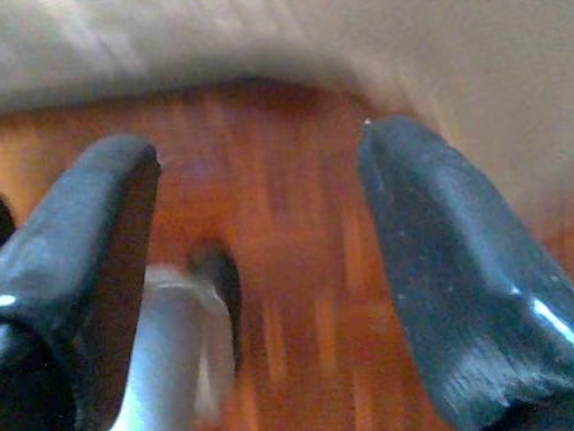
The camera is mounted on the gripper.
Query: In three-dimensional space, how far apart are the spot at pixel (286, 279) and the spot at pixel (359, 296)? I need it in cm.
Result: 10.8 cm
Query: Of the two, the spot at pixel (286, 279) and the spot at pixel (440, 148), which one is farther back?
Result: the spot at pixel (286, 279)
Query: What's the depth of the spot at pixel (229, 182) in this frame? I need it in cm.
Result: 64.1 cm
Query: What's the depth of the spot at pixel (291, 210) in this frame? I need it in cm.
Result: 65.3 cm
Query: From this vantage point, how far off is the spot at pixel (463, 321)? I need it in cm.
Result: 6.4 cm
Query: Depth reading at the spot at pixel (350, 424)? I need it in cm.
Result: 70.2 cm
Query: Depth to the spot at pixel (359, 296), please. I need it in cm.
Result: 68.0 cm
